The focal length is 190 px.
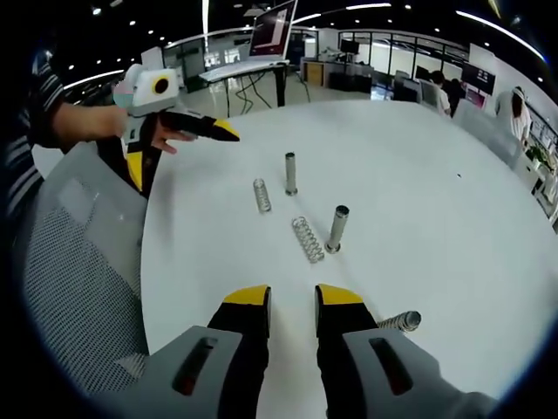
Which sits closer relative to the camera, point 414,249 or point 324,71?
point 414,249

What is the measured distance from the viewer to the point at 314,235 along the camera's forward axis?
0.649ft

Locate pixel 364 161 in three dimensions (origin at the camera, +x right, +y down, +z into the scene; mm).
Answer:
(136, -78, 295)

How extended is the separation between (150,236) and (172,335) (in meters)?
0.141

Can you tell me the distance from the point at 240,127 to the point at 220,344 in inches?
18.01

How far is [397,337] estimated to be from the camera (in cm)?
4.6

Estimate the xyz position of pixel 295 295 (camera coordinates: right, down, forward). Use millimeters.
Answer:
(8, 80, 153)

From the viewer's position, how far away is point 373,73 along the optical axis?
3675 mm

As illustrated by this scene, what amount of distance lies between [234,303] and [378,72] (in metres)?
5.830

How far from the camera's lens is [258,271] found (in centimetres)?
17.0

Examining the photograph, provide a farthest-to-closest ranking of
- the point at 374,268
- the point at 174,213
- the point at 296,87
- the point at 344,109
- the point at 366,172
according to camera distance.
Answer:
the point at 296,87, the point at 344,109, the point at 366,172, the point at 174,213, the point at 374,268

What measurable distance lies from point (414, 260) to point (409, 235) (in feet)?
0.116

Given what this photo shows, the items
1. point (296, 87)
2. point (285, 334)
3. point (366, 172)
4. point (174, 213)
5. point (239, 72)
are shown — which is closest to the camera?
point (285, 334)

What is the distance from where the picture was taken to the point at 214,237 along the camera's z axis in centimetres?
20.0

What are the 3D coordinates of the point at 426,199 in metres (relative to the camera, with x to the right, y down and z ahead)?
(0.217, -0.011, 0.226)

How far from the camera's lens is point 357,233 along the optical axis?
0.195m

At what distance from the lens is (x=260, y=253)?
0.185 m

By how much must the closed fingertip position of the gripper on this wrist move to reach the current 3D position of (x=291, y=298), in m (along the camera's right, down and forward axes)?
(0.001, 0.020, 0.025)

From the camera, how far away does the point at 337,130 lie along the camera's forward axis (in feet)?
1.277

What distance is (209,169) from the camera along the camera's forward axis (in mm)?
299

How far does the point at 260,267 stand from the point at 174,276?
0.098 meters

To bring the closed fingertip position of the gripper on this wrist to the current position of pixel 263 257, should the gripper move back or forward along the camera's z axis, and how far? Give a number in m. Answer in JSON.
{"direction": "forward", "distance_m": 0.056}

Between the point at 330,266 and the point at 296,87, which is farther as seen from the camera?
the point at 296,87

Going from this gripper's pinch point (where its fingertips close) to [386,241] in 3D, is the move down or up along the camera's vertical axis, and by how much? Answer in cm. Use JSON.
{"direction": "up", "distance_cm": 2.3}

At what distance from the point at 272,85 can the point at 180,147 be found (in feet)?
13.740

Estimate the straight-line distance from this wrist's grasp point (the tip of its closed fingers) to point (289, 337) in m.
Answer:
0.047

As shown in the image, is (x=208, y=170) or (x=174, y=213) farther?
(x=208, y=170)
